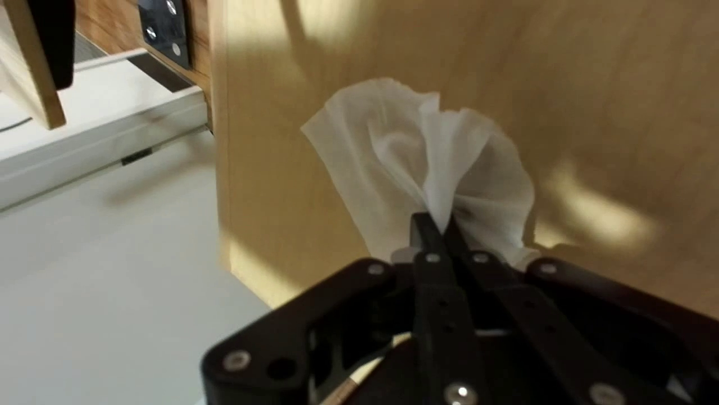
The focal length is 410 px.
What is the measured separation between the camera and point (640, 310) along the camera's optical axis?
0.334 feet

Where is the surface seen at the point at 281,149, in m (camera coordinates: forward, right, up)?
(0.215, -0.042, 0.028)

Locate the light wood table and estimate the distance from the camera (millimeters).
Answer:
(281, 185), 232 millimeters

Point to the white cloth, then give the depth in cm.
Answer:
(387, 152), 15.9 cm

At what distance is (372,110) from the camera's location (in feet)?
0.523

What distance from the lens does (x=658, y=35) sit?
10.0cm

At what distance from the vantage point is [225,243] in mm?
314

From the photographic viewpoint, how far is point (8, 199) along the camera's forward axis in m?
1.185

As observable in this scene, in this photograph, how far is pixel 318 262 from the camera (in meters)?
0.247

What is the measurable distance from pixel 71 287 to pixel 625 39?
1353 mm

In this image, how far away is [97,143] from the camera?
1313 mm

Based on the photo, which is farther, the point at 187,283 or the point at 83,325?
the point at 187,283

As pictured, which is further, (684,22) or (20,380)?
(20,380)

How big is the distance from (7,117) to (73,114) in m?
0.162

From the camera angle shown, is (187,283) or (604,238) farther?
(187,283)

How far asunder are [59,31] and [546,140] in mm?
501

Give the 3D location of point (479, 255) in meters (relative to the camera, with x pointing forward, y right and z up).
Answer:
(0.130, 0.037, -0.016)

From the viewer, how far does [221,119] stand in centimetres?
23.7

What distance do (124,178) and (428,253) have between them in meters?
1.527
